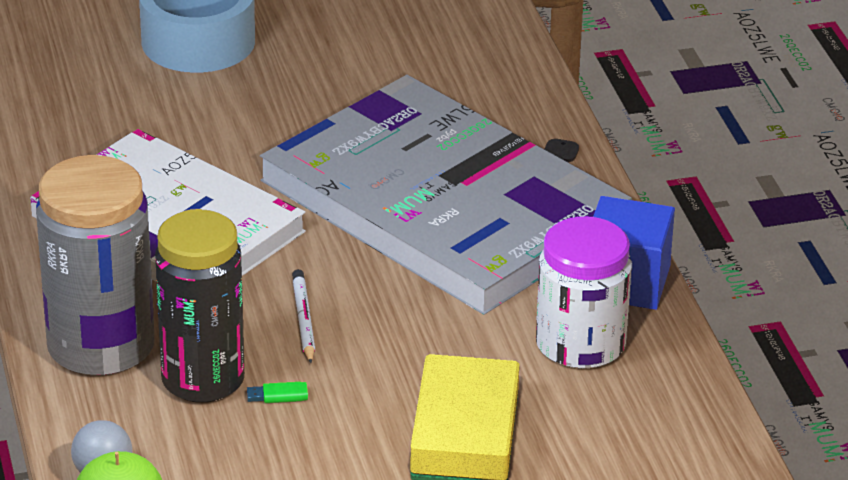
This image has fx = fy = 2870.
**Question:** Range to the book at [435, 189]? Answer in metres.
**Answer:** approx. 2.27 m

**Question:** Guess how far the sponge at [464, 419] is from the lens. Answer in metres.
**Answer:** approx. 2.03 m

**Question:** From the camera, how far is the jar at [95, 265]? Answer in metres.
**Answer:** approx. 2.05 m

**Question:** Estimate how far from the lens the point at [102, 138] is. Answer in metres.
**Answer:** approx. 2.36 m

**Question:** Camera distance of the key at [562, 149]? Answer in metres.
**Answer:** approx. 2.35 m

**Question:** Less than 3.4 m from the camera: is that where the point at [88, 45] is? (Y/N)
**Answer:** Y

